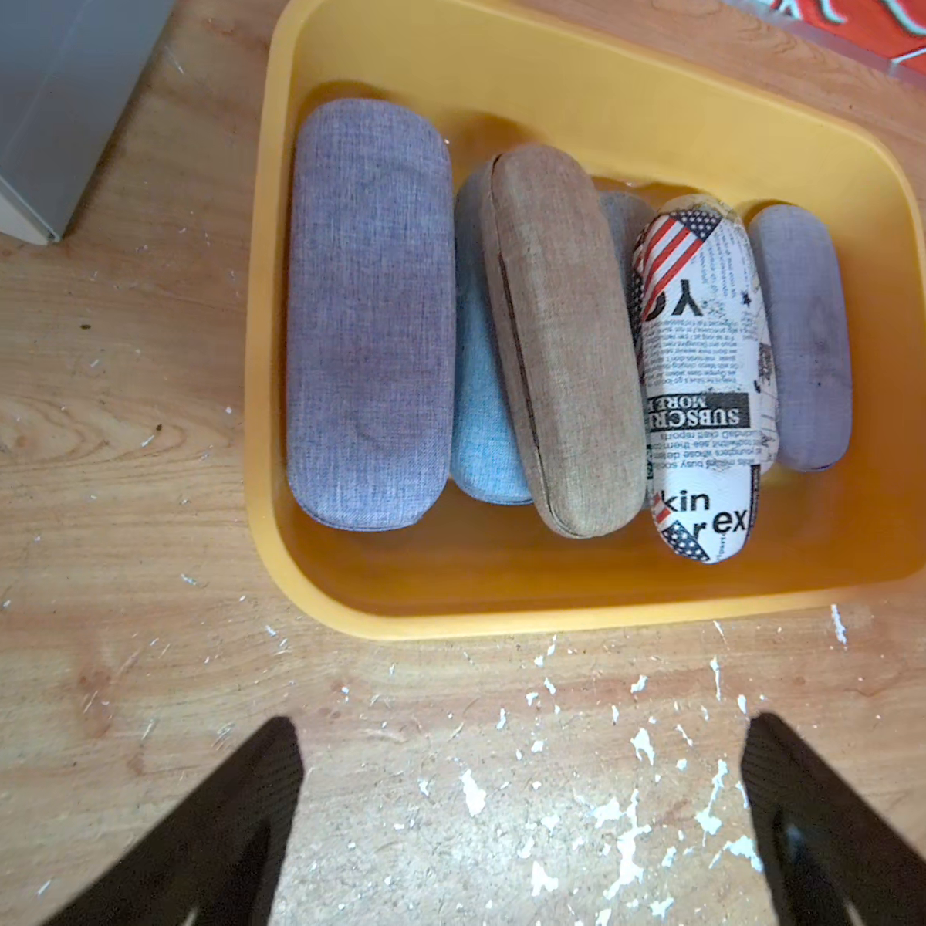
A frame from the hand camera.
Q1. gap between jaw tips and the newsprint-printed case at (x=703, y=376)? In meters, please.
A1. 0.188 m

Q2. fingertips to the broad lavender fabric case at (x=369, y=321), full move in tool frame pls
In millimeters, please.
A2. left 55 mm, then up 40 mm, then forward 134 mm

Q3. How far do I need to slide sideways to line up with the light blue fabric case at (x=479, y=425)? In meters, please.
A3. left 0.016 m

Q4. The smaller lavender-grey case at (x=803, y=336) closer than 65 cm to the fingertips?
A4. yes

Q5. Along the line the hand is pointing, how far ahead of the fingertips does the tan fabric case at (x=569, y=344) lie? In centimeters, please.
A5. 14.5 cm

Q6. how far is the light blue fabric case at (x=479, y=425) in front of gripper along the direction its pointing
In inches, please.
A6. 5.9 in

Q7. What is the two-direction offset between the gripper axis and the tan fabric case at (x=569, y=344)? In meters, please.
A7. right 0.022 m, then up 0.028 m

